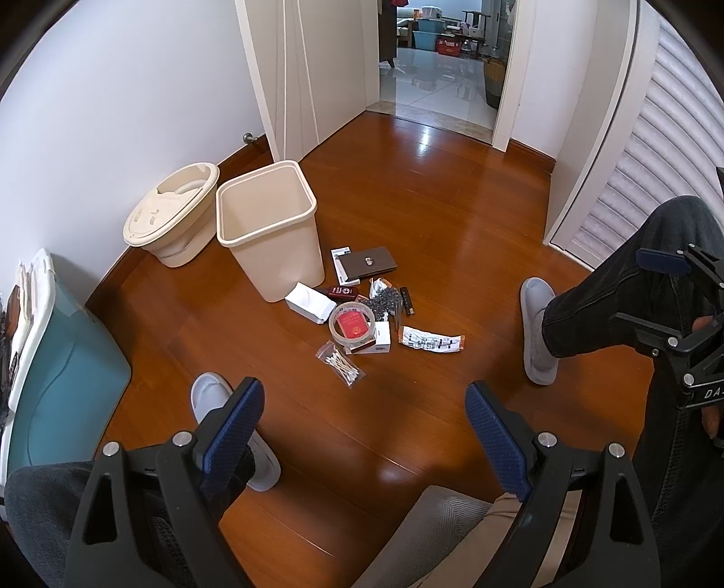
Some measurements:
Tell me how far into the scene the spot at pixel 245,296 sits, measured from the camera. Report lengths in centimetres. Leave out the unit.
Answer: 69.8
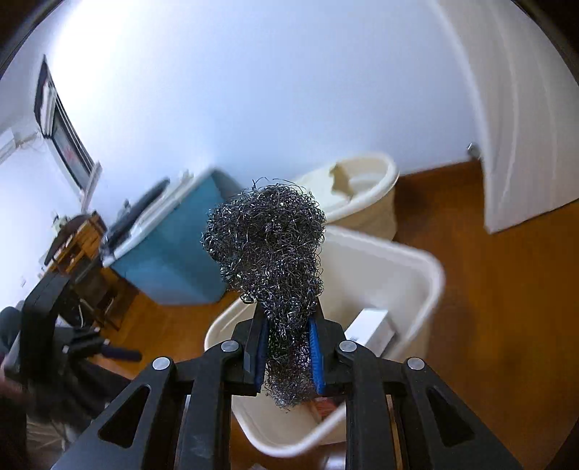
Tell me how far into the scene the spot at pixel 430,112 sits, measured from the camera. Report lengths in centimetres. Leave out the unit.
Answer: 48.9
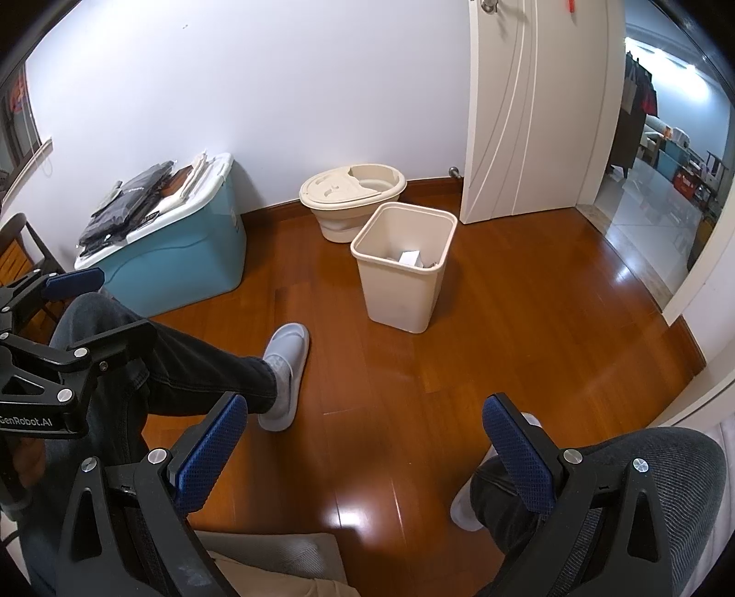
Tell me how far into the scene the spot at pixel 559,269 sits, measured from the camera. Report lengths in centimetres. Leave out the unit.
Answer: 92.2
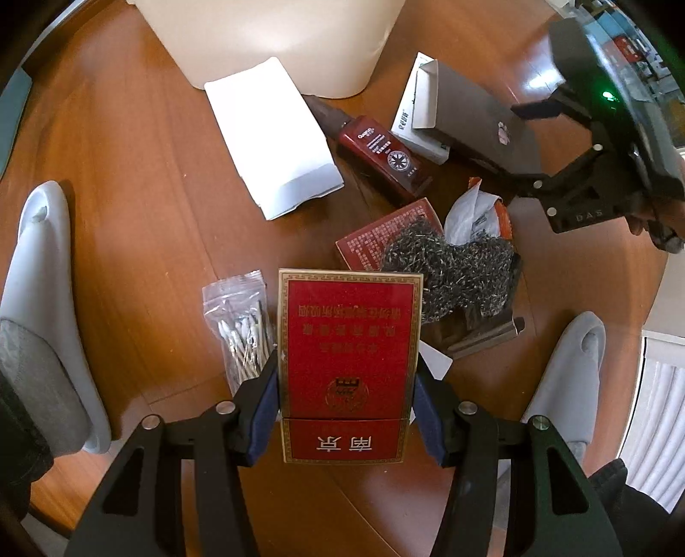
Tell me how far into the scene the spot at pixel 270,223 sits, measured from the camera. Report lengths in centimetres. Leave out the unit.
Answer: 18.5
